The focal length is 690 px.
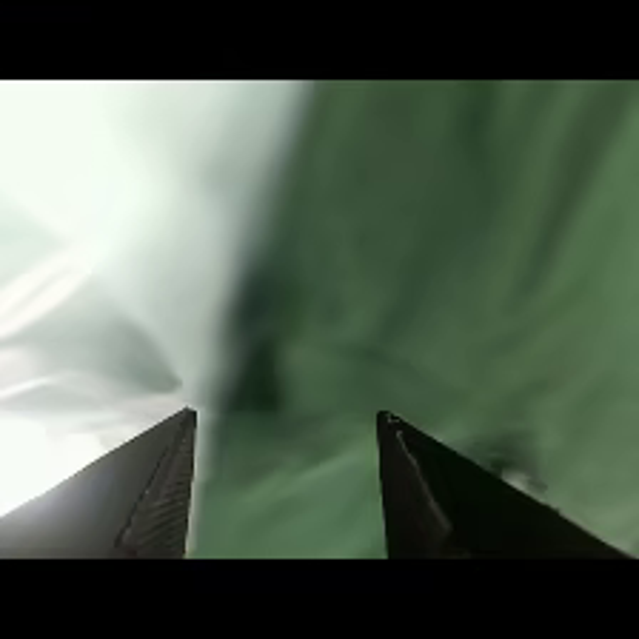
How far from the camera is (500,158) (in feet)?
0.674

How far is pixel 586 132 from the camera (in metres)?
0.223

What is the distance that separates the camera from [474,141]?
19.6 cm

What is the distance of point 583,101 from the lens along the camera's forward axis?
21.4 centimetres
